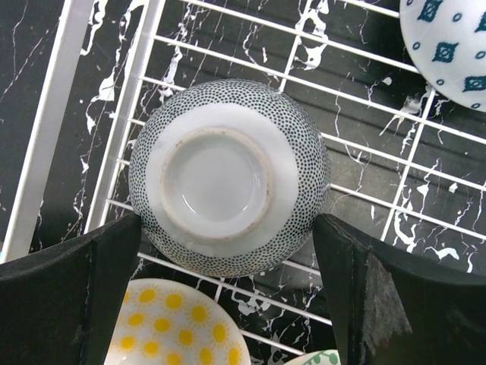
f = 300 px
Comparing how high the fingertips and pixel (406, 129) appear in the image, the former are lower.
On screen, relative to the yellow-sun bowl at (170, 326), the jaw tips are higher.
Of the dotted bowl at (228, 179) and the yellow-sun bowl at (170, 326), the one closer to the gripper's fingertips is the dotted bowl.
